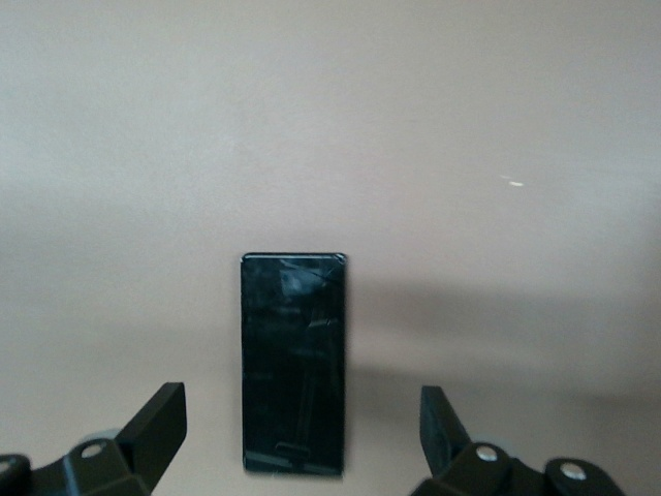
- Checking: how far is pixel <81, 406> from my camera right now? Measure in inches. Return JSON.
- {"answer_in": 11.5}
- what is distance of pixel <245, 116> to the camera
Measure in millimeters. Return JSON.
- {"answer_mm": 273}
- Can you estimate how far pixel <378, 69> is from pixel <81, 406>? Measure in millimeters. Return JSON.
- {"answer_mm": 322}
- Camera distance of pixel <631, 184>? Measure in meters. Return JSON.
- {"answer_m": 0.265}
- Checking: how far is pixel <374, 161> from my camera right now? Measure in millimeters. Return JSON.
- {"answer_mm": 271}
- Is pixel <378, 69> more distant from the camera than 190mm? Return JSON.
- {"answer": true}
